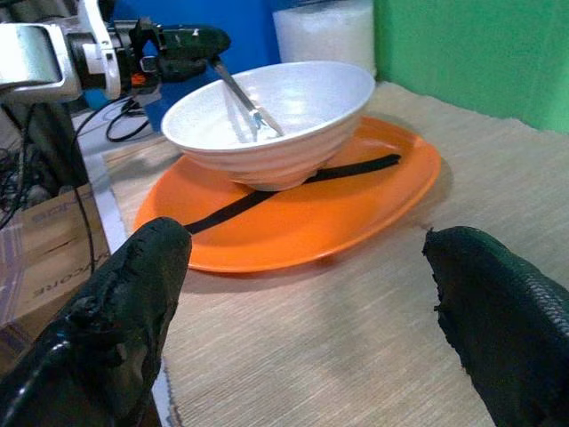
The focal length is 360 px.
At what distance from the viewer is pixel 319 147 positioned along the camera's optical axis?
0.22 m

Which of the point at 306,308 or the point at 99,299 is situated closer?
the point at 99,299

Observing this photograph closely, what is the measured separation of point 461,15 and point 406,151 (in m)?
0.13

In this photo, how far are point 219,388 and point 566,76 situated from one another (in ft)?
0.98

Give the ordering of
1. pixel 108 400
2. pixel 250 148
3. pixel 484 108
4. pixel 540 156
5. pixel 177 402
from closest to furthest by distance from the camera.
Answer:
pixel 108 400 → pixel 177 402 → pixel 250 148 → pixel 540 156 → pixel 484 108

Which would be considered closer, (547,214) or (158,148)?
(547,214)

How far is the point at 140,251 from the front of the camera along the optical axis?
7.8 cm

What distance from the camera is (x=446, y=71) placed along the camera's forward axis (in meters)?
0.33

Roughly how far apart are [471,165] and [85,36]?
320 millimetres

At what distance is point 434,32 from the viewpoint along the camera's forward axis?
0.33 meters

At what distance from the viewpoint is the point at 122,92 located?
31.7cm

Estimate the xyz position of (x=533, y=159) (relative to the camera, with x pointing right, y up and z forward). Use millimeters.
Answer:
(182, 36, 260)

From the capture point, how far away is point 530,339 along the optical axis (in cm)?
6.2

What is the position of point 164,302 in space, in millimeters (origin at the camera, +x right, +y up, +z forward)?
(-26, -20, 79)

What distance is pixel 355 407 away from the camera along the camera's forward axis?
151 millimetres

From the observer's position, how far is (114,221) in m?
0.31

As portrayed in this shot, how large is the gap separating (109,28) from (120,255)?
0.959 ft

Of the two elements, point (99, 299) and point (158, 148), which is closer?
point (99, 299)

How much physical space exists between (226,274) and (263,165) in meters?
0.07

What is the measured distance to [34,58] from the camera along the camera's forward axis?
10.65 inches

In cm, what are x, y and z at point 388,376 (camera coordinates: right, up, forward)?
(4.6, -7.4, 15.8)

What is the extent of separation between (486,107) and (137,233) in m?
0.33

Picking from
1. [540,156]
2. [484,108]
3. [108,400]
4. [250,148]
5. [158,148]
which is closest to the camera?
[108,400]
